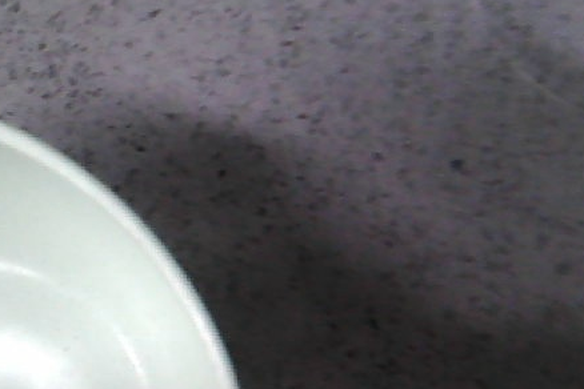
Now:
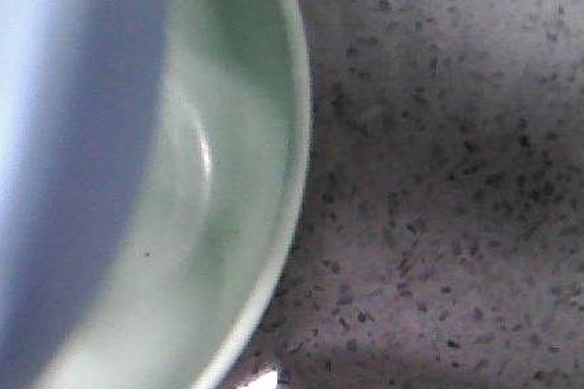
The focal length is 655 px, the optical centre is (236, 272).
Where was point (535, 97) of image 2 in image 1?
[377, 291]
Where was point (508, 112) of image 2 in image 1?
[358, 302]
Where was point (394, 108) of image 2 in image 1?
[272, 295]
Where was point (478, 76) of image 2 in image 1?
[334, 273]
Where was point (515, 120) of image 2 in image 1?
[363, 308]
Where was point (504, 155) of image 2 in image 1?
[355, 335]
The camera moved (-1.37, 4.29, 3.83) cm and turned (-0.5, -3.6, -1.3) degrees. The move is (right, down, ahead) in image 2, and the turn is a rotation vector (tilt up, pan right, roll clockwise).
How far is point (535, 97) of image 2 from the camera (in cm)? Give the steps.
In image 1: (377, 291)
Lens distortion: small
With the camera's turn undone = (377, 291) rotated by (0.5, 3.6, 1.3) degrees = (420, 289)
Disparity in y = 289 − 97 = 192 px
Pixels from centre = 289 − 272 = 17 px
Depth = (focal length × move down − pixels from centre × move ahead) / disparity = (655 × 4.29 − 17 × 3.83) / 192 = (2809.95 − 65.11) / 192 = 2744.84 / 192 = 14.3 cm
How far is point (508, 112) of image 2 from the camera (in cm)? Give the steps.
In image 1: (358, 302)
Lens distortion: small
With the camera's turn undone = (358, 302) rotated by (0.5, 3.6, 1.3) degrees = (400, 300)
Disparity in y = 300 − 112 = 188 px
Pixels from centre = 300 − 272 = 28 px
Depth = (focal length × move down − pixels from centre × move ahead) / disparity = (655 × 4.29 − 28 × 3.83) / 188 = (2809.95 − 107.24) / 188 = 2702.71 / 188 = 14.4 cm
